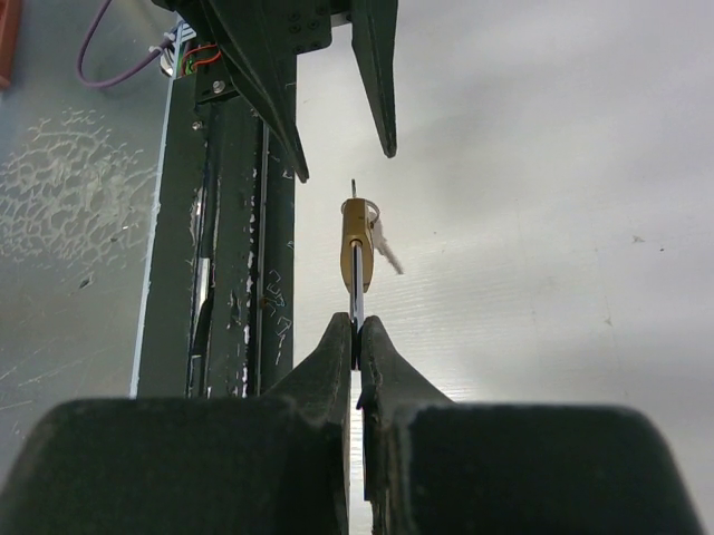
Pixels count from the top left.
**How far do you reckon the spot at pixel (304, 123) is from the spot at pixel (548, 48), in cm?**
22.9

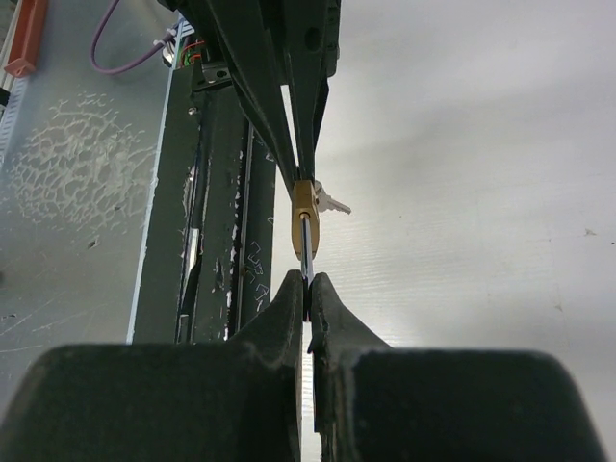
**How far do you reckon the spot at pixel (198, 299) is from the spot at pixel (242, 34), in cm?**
29.3

